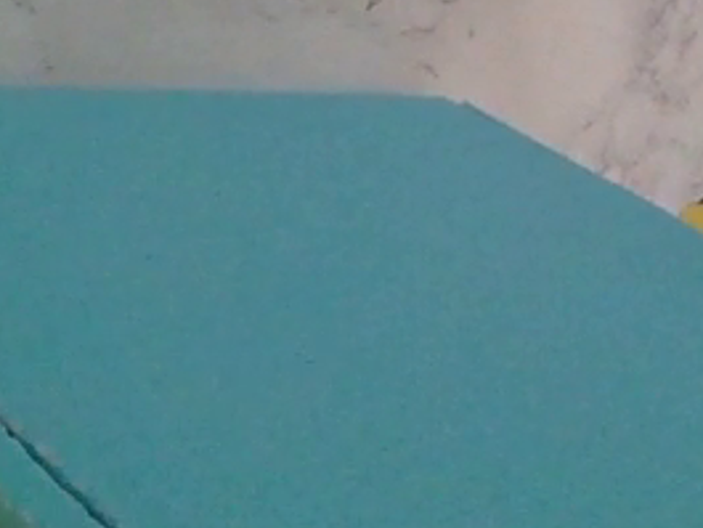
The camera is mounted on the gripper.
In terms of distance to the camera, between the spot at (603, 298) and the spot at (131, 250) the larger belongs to the spot at (603, 298).
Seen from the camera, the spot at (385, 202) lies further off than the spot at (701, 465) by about 5.3 cm.
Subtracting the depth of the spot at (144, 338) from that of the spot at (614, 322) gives 4.9 cm.
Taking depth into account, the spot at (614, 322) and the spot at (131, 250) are 8.0 cm apart.
